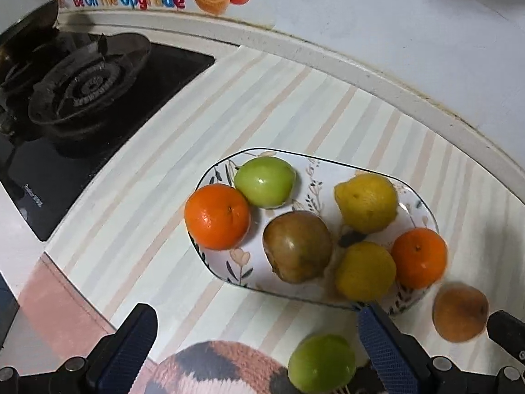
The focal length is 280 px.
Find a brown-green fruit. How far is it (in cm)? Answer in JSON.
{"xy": [298, 247], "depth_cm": 22.5}
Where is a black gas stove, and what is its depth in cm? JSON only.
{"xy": [73, 102], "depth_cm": 34.9}
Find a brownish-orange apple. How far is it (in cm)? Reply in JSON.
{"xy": [459, 313], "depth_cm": 21.2}
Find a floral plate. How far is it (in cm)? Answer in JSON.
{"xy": [225, 258], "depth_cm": 27.6}
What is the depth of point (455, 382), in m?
0.056
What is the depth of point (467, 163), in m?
0.335
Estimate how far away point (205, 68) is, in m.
0.401
